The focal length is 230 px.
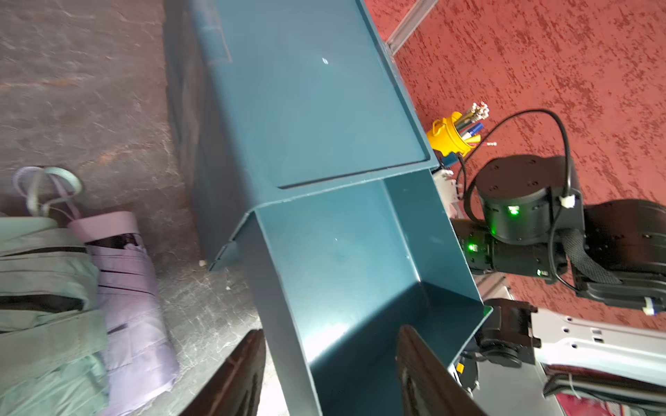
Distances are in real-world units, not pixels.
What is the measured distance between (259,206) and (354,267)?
134 millimetres

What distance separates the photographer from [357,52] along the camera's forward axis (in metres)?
0.223

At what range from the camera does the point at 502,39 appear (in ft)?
1.929

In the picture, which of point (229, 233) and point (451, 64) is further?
point (451, 64)

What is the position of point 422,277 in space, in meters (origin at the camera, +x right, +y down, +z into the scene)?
(0.106, 0.077, 0.271)

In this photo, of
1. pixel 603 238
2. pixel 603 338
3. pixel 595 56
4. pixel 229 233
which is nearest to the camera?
pixel 229 233

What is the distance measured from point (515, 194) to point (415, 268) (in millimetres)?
122

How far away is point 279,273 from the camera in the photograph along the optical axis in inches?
4.90

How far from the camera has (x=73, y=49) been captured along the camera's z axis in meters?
0.298

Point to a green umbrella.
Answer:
(47, 270)

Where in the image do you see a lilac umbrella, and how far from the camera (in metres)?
(133, 288), 0.227 metres

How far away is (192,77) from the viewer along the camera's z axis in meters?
0.164

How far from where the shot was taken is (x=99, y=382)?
184 millimetres

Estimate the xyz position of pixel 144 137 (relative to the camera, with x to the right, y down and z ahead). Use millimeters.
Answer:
(-245, -85, 307)

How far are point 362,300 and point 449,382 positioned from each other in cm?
16.3

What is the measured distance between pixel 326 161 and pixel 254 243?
67mm

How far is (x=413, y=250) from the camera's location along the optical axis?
0.273 meters

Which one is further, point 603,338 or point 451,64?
point 451,64

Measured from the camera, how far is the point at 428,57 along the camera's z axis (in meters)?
0.742
